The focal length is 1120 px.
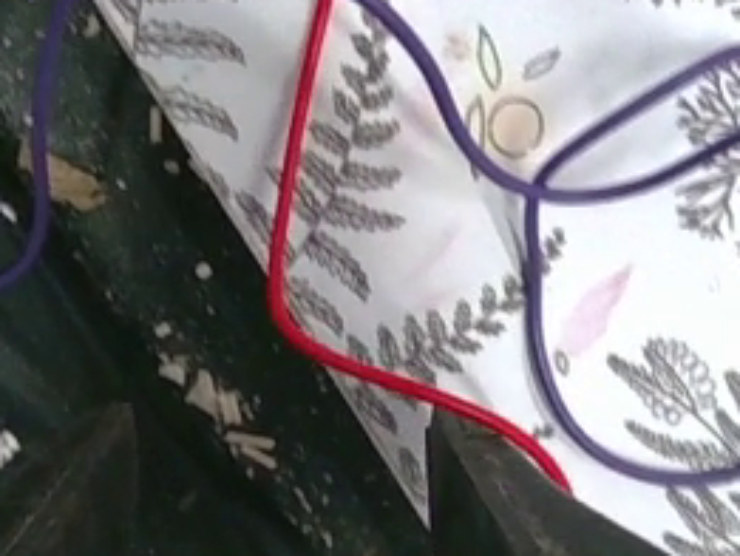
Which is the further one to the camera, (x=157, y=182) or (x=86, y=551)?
(x=157, y=182)

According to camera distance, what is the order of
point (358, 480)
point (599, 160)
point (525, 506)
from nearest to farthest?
point (525, 506) → point (599, 160) → point (358, 480)

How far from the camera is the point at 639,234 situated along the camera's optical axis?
151 millimetres

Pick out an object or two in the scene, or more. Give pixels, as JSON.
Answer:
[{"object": "red cable", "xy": [284, 163]}]

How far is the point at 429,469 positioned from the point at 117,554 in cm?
4.2

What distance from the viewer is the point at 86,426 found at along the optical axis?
0.421ft

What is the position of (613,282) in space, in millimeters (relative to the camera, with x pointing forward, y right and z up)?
(153, 33, -1)

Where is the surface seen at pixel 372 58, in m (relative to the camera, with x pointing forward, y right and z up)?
(0.143, 0.000, 0.028)

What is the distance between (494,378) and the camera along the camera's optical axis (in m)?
0.156

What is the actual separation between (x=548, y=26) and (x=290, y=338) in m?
0.053

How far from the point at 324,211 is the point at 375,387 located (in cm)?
2.6

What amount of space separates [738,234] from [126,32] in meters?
0.085

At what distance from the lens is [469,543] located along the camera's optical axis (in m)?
0.113

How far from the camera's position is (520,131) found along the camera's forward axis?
0.146 metres

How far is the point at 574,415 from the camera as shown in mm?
158

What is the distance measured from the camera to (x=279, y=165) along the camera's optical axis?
14.7 centimetres

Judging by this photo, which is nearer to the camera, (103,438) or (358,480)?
(103,438)

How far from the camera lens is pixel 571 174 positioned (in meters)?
0.148
